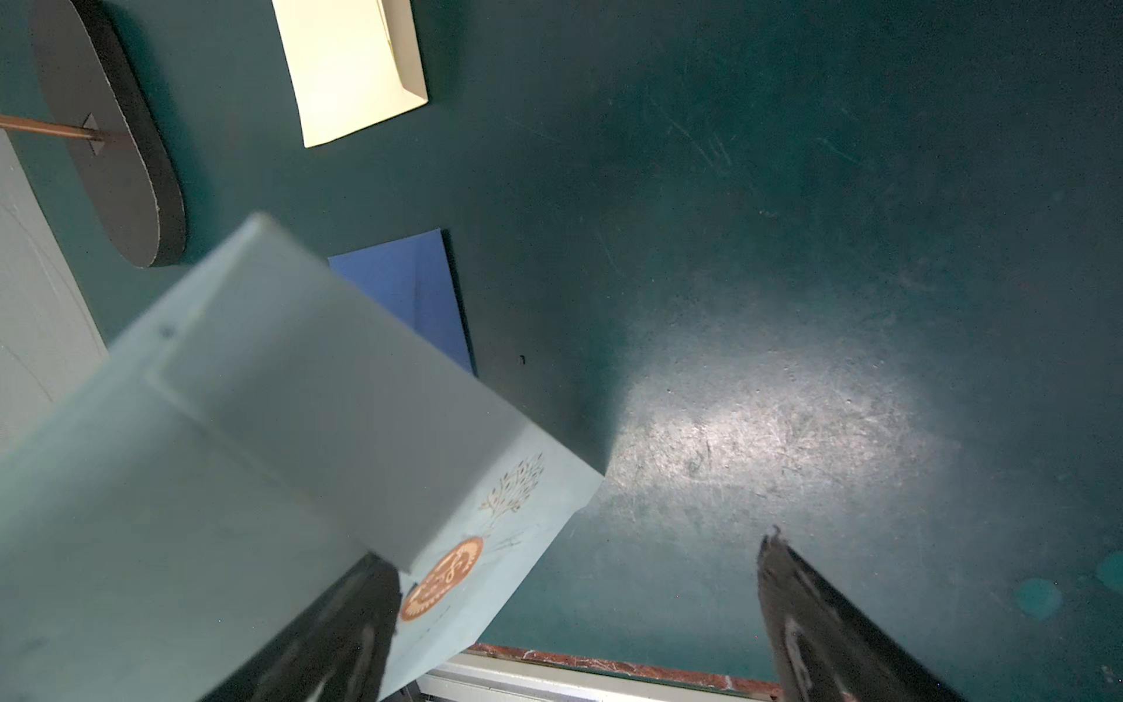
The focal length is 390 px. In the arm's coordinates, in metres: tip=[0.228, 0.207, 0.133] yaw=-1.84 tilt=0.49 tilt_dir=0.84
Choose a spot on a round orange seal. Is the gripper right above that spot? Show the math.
Round orange seal: pixel (450, 571)
Going straight down, the gripper lands at: (676, 392)
Gap right in the image ≈ -0.046 m
Gap up in the image ≈ -0.025 m
Image right, in the arm's axes = (cos(yaw), sin(yaw)) = (cos(-1.84), sin(-1.84)) = (-0.266, -0.964)
Image up, in the arm's axes = (-sin(yaw), cos(yaw)) = (0.964, -0.266)
Move = gap right × image right + gap up × image up = -0.046 × (-0.266, -0.964) + (-0.025) × (0.964, -0.266) = (-0.012, 0.051) m
Goal = tip + move = (0.228, 0.207) + (-0.012, 0.051) = (0.216, 0.258) m
Length of the move = √((-0.012)² + 0.051²) = 0.052 m
Lined up (within 0.02 m)? 0.052 ≥ 0.02, so no
